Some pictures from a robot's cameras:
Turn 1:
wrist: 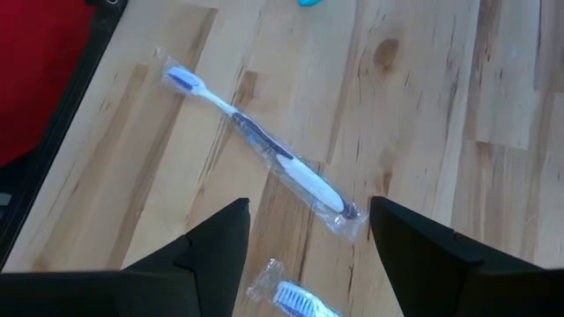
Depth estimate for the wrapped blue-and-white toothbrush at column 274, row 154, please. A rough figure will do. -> Approximately 214 mm
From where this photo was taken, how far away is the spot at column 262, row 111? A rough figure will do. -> Approximately 229 mm
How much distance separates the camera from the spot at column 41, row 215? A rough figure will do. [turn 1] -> Approximately 226 mm
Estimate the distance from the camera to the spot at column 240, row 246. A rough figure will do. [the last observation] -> Approximately 90 mm
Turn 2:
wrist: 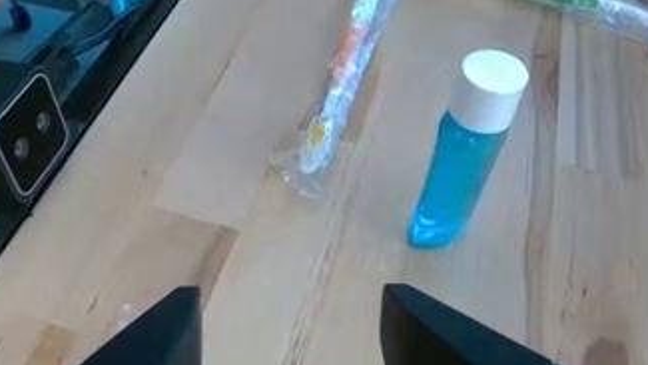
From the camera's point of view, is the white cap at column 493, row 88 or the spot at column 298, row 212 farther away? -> The spot at column 298, row 212
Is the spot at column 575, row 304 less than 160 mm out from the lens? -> No
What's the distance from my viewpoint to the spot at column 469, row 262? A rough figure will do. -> Approximately 287 mm
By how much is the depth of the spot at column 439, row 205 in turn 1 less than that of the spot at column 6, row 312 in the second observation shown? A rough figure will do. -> 53 mm
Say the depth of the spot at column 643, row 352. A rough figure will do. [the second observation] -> Approximately 266 mm
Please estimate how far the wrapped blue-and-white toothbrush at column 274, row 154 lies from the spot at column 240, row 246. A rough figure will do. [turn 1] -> Approximately 128 mm
